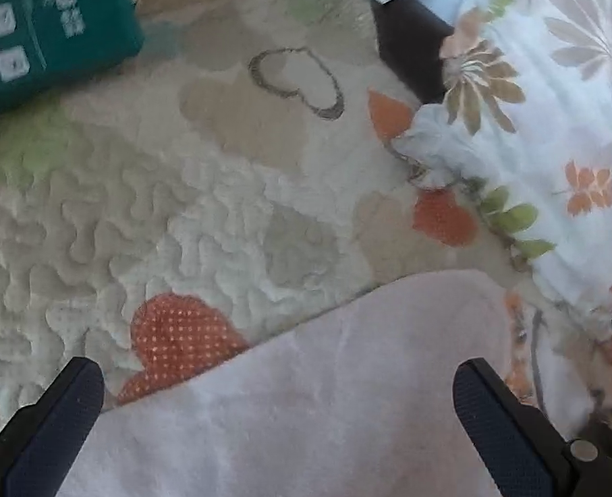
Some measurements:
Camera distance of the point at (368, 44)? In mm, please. 551
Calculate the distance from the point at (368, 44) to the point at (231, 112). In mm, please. 335
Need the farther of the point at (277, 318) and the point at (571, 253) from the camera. point at (571, 253)
